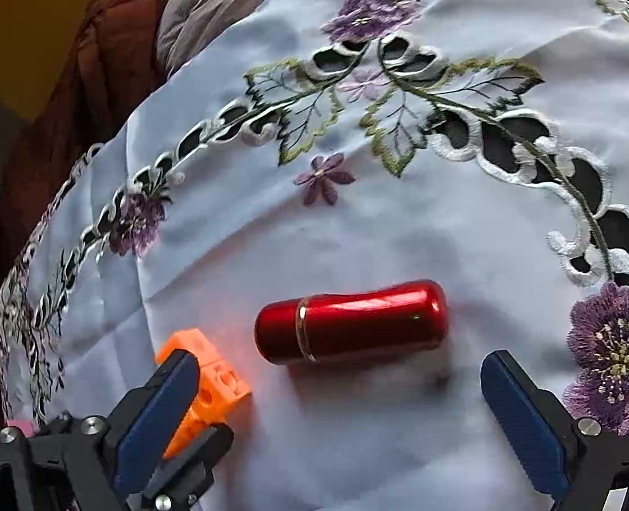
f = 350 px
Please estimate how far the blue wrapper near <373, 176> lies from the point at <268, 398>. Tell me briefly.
I can't answer that: there isn't a blue wrapper in the photo.

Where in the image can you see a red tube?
<351, 322>

